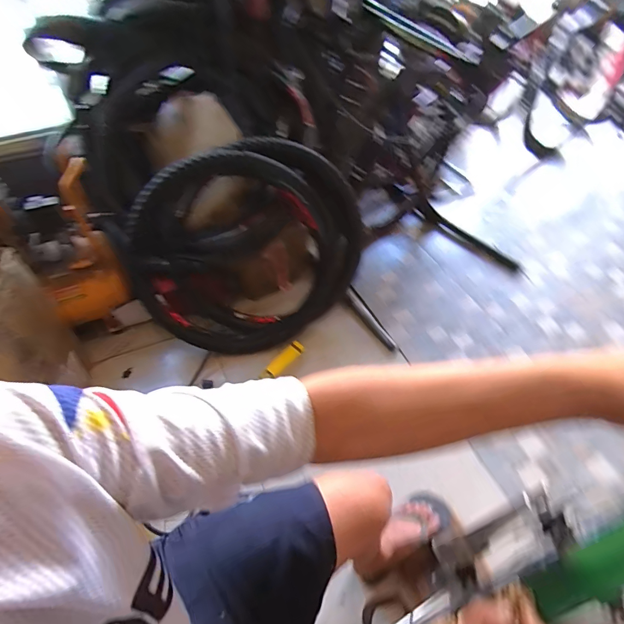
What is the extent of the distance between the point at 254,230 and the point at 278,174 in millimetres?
230

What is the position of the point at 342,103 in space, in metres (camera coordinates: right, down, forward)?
(0.113, -0.765, 1.429)

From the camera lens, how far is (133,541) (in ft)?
0.776

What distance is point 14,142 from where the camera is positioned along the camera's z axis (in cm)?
119.5

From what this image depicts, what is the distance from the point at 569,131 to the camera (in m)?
2.298

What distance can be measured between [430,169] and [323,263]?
0.890 meters

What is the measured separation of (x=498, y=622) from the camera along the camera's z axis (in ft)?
0.984

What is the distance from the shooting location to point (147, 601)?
0.255m

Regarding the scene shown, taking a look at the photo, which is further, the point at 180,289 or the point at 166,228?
the point at 180,289

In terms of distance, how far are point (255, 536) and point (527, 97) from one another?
2.666m

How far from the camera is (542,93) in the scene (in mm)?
2100

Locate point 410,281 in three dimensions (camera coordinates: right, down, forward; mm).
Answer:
(438, -135, 1728)

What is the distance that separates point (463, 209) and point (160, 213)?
1.796 meters

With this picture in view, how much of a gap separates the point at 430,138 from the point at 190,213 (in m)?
1.112

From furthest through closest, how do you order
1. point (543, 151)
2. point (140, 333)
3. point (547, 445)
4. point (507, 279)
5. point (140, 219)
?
point (543, 151)
point (507, 279)
point (140, 333)
point (140, 219)
point (547, 445)

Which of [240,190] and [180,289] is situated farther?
[180,289]

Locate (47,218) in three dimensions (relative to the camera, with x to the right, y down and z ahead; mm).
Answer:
(-787, -279, 1157)

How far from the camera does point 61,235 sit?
122.4cm

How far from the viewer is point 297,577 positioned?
1.693ft

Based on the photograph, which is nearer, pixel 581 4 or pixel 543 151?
pixel 581 4

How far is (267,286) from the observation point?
145.6 cm

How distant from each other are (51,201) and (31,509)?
1214 mm

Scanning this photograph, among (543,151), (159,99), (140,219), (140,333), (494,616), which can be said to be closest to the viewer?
(494,616)
